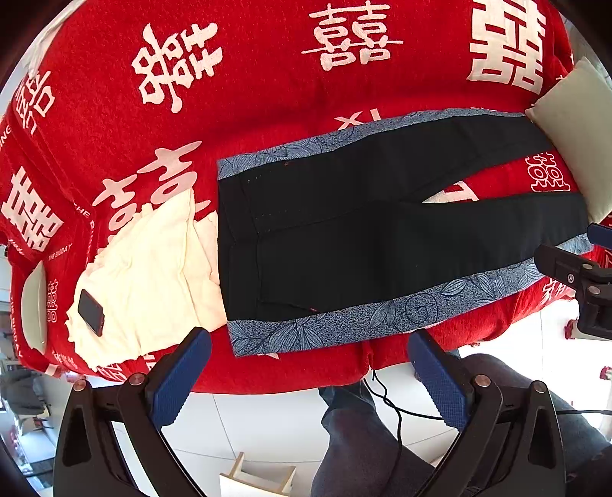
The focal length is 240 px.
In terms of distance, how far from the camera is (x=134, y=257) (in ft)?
1.531

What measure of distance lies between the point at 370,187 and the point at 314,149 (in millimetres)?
140

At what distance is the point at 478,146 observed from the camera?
0.357 meters

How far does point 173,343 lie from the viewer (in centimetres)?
41.5

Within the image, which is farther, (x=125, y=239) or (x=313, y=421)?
(x=313, y=421)

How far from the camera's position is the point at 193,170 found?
49.5 centimetres

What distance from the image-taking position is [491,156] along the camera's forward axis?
0.348 meters

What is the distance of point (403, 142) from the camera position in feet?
1.304

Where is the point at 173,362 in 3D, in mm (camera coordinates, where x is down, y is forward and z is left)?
(45, 82, 57)

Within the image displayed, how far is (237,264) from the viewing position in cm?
39.7

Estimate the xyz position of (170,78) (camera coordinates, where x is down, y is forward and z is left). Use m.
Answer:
(-0.395, 0.339, 0.300)

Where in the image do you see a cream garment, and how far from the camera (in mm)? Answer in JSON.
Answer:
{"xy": [152, 275], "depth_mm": 449}

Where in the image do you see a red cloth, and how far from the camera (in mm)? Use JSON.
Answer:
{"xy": [267, 95], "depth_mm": 440}

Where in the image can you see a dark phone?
[91,312]

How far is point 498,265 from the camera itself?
0.312m

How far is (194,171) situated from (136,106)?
249 mm

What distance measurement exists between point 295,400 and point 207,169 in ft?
3.075

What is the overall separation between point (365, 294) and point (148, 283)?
45.9 cm

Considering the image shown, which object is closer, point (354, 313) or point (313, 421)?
point (354, 313)

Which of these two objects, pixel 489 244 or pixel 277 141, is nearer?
pixel 489 244
